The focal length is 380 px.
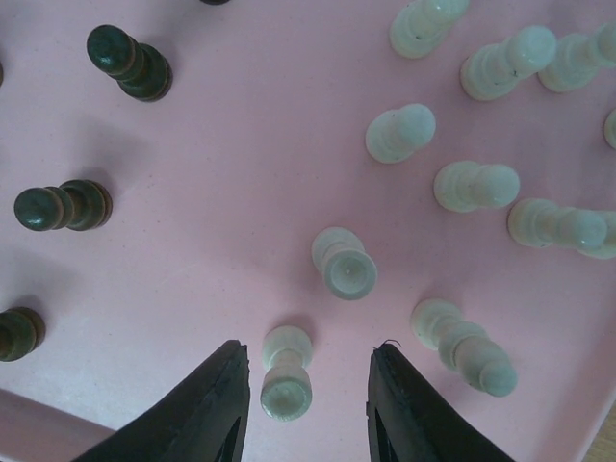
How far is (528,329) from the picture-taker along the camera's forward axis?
130 mm

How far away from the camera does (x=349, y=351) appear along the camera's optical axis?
5.03 inches

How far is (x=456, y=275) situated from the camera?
0.414 feet

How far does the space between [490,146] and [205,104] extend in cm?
9.1

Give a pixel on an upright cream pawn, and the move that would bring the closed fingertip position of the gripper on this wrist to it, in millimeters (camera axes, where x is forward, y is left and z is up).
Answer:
(287, 373), offset (3, 7, -4)

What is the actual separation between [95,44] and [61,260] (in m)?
0.068

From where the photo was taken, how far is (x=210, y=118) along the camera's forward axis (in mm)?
116

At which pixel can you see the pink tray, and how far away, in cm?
(241, 173), 11.9 cm

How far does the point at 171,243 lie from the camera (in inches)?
4.75

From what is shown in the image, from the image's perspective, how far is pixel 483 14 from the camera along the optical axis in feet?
0.380

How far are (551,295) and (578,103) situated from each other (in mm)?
64

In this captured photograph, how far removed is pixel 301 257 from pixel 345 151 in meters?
0.037

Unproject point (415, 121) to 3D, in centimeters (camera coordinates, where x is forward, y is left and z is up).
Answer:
(9.2, -2.6, 2.7)

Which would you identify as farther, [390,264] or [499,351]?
[390,264]

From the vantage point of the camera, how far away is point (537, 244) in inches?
4.63

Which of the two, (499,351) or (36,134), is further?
(36,134)

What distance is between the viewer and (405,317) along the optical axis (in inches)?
5.01

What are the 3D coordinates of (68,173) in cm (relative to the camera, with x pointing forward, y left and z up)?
(11.6, 7.5, 1.8)

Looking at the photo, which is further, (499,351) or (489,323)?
(489,323)
